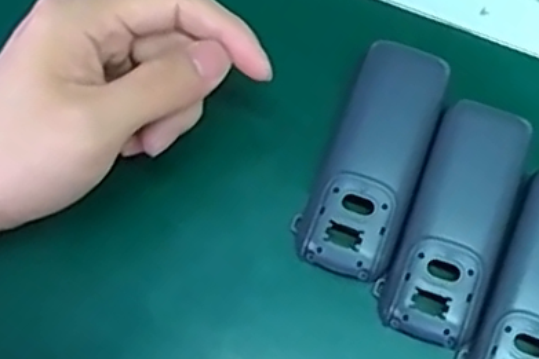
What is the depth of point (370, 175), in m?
0.350
